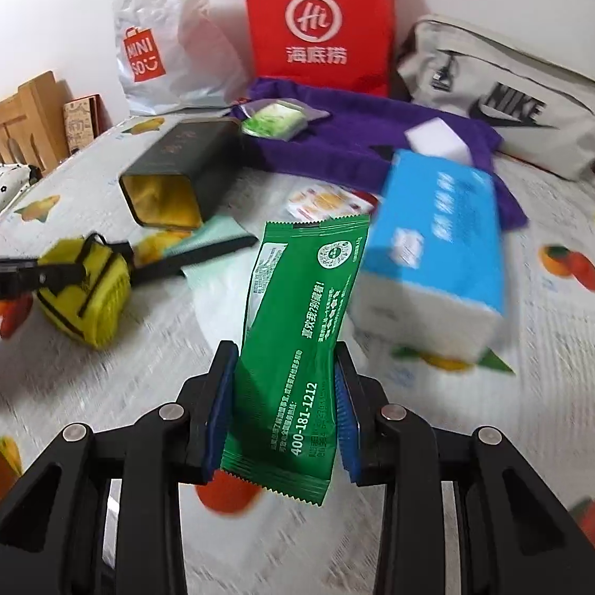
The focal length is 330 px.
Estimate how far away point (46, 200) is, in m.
0.364
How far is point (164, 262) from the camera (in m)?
0.248
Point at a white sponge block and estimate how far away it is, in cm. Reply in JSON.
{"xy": [433, 138], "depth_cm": 30.3}
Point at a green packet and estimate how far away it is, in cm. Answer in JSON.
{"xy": [282, 434], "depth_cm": 9.7}
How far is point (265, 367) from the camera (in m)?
0.112
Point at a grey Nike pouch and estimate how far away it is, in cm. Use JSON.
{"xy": [500, 95], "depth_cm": 32.6}
